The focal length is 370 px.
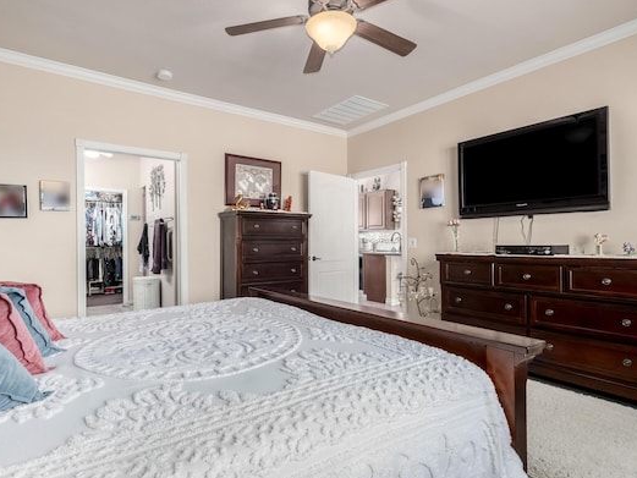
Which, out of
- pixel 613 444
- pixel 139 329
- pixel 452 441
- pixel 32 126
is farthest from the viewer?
pixel 32 126

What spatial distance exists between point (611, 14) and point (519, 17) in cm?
64

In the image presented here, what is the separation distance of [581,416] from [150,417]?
2604mm

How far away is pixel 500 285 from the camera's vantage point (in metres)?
3.16

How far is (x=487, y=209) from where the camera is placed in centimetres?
366

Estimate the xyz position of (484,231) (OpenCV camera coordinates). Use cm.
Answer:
(163, -7, 376)

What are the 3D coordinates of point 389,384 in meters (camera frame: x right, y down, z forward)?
(0.20, 0.41, 1.07)

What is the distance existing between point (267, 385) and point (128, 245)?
6.28 metres

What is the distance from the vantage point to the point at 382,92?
155 inches

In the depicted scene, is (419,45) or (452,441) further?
(419,45)

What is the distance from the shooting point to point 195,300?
13.1 feet

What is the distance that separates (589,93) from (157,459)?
3798 mm

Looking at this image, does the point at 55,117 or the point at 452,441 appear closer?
the point at 452,441

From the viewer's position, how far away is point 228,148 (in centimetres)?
429

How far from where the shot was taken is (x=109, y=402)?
904 mm

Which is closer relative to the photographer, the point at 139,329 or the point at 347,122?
the point at 139,329

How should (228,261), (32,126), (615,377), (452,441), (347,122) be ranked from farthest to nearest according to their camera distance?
(347,122)
(228,261)
(32,126)
(615,377)
(452,441)

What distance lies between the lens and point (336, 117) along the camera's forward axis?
472 cm

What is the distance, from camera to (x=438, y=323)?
1.64 m

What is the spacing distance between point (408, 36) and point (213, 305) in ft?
8.11

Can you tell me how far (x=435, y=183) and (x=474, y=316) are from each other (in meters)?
1.52

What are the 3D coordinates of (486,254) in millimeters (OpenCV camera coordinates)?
(1420, 135, 3259)

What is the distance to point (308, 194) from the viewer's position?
15.5ft
